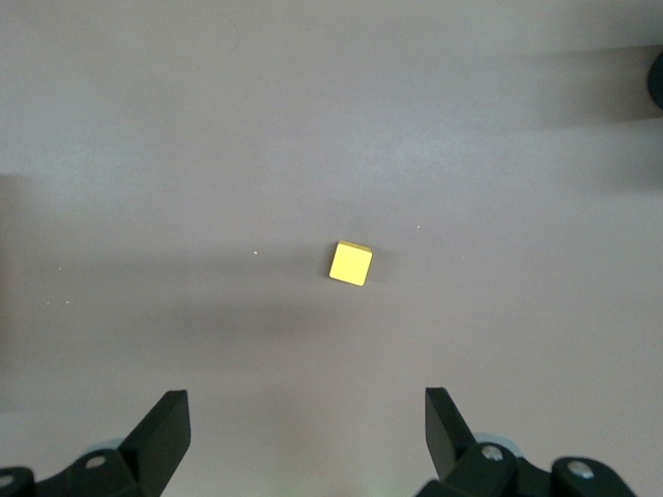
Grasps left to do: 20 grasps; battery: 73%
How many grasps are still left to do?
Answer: 20 grasps
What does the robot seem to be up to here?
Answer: Probably getting ready to pick something up
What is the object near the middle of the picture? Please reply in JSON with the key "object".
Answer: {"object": "yellow block"}
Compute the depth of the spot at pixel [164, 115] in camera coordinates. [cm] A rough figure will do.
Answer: 58
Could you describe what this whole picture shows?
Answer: A small yellow block sits on a plain, light grey surface with soft shadows and a few tiny specks. Two black gripper fingers reach in from the bottom corners, and part of a dark rounded object shows at the right edge near the top.
